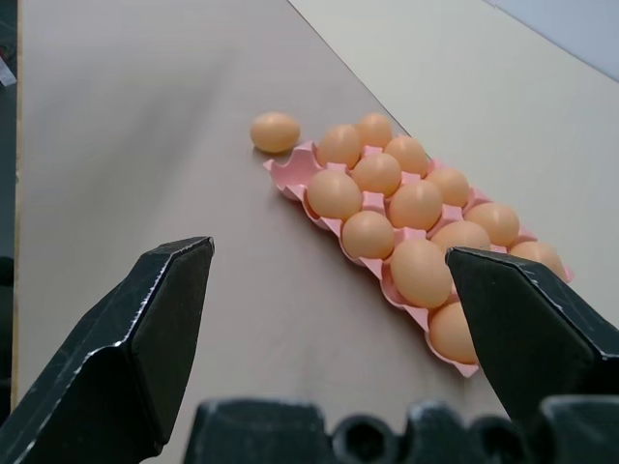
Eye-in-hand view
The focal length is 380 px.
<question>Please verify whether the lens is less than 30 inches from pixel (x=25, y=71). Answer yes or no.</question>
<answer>yes</answer>
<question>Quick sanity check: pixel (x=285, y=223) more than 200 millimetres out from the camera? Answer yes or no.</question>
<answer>yes</answer>
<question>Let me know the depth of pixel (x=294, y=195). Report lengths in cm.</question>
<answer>It's about 32.7 centimetres away.</answer>
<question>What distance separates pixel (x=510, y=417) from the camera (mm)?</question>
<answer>Maybe 75 millimetres.</answer>
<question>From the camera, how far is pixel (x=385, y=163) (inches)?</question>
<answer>Estimated at 12.4 inches.</answer>
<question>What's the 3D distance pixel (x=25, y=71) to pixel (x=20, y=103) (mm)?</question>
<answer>Roughly 75 millimetres in a straight line.</answer>
